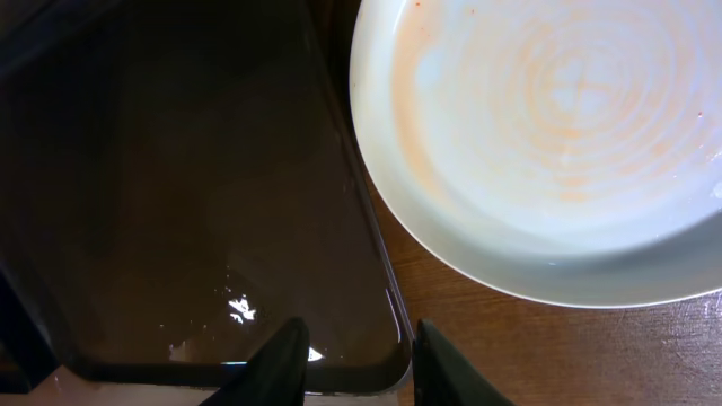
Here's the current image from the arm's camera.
For alignment with the round shallow white plate at <542, 135>, how should the TCP move sideways and vertically in the tool frame?
1: right by 3.3 inches and down by 1.1 inches
2: left by 3.3 inches and down by 1.1 inches
3: left by 3.3 inches and up by 1.1 inches
4: right by 3.3 inches and up by 1.1 inches
-> 4
Along the approach axis only, how far from the fingertips to the round shallow white plate at <542, 135>?
1: 13.5 inches
2: 7.1 inches
3: 2.0 inches
4: 3.7 inches
-> 4
